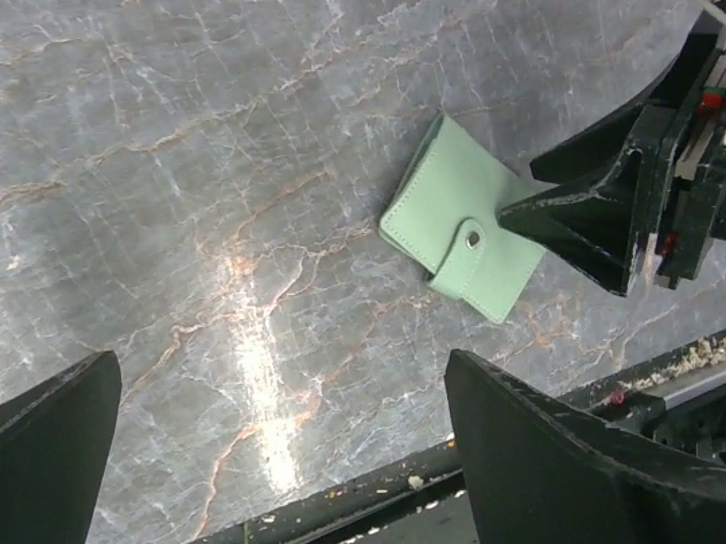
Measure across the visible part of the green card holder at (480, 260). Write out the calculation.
Physical size ~ 8.3 cm
Opposite edges: (431, 286), (501, 165)
Apparent size = sqrt((501 - 431)**2 + (286 - 165)**2) = 140 px
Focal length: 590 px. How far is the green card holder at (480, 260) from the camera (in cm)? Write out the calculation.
Depth = focal length * physical size / apparent size = 590 * 8.3 / 140 = 35.0 cm
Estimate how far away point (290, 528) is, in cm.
32.8
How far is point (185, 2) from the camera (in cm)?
27.3
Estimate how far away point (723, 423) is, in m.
0.438
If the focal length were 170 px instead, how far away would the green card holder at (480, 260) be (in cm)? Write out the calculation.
Depth = focal length * physical size / apparent size = 170 * 8.3 / 140 = 10.1 cm
